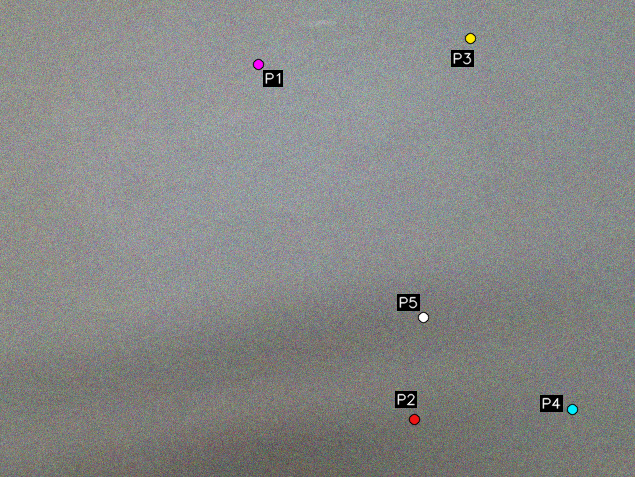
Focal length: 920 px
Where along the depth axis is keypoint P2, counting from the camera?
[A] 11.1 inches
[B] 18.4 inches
B
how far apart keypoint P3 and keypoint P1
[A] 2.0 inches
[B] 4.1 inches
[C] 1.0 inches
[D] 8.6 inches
B
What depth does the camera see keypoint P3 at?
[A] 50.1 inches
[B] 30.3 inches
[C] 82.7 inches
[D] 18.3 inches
D
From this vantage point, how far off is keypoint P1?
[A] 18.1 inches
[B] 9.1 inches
A
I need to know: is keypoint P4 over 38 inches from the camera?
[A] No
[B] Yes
A
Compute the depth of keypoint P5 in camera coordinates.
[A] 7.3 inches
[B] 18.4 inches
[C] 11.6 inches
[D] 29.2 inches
B
